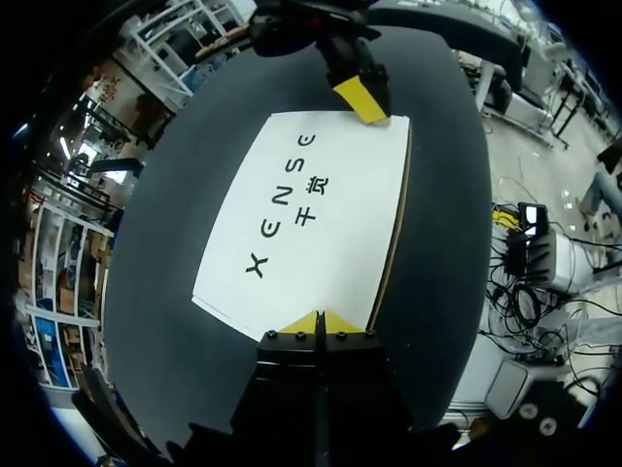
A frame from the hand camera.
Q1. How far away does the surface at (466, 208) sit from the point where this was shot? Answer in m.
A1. 0.147 m.

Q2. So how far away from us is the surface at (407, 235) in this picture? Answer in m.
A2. 0.157 m.

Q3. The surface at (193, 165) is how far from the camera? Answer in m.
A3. 0.277 m.

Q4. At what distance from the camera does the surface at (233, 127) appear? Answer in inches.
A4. 10.7 in.

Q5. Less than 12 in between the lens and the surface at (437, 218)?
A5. Yes.

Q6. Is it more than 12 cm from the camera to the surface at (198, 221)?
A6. Yes.

